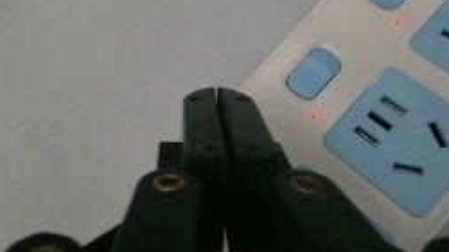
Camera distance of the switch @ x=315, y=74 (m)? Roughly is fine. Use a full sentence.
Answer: The distance from the camera to the switch @ x=315, y=74 is 0.13 metres.
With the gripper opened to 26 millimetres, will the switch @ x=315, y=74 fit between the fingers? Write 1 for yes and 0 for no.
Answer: 1
